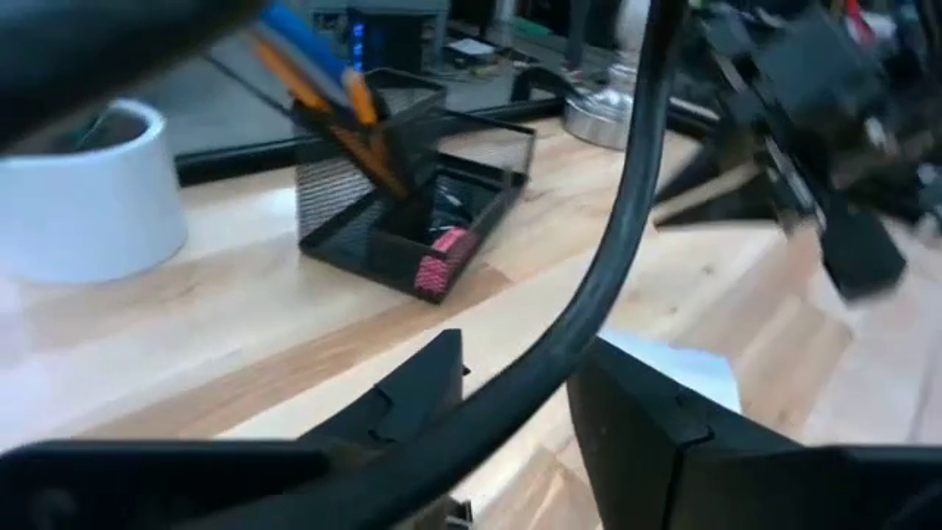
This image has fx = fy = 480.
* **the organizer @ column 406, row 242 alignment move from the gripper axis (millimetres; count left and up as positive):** (50, -24)
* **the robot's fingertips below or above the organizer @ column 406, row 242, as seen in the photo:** below
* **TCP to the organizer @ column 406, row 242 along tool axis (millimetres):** 169
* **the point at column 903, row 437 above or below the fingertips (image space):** below
